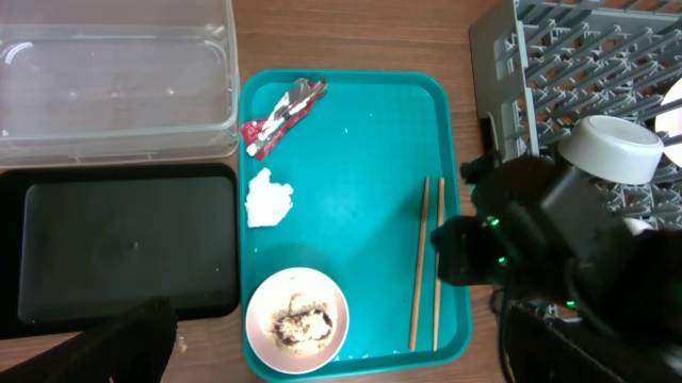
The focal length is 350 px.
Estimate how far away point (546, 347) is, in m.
0.08
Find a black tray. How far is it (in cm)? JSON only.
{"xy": [119, 233], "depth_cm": 43.1}
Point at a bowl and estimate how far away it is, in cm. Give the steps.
Position in the image: (296, 281)
Endpoints: (260, 358), (335, 283)
Span in pixels = √((335 − 260)² + (358 − 283)²) = 106 px
Real span ≈ 12.1 cm
Depth = focal length × real span ÷ span in pixels = 350 × 12.1 ÷ 106 = 40.0 cm
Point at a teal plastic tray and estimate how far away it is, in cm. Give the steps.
Position in the image: (356, 157)
Endpoints: (240, 227), (435, 217)
Span in pixels = √((435 − 240)² + (227 − 217)²) = 195 px
Real span ≈ 27.3 cm
Depth = focal length × real span ÷ span in pixels = 350 × 27.3 ÷ 195 = 49.0 cm
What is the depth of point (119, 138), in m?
0.37
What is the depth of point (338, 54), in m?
0.52
